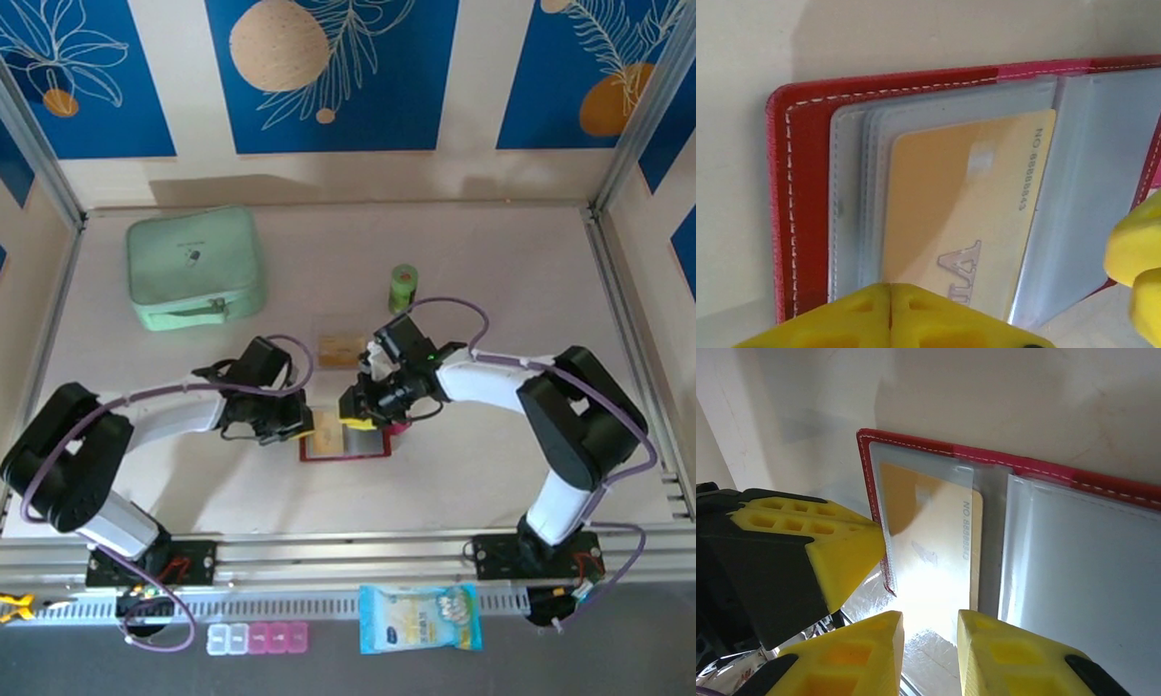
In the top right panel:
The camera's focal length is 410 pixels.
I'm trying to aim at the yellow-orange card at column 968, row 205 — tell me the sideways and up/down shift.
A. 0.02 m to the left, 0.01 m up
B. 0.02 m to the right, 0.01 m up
B
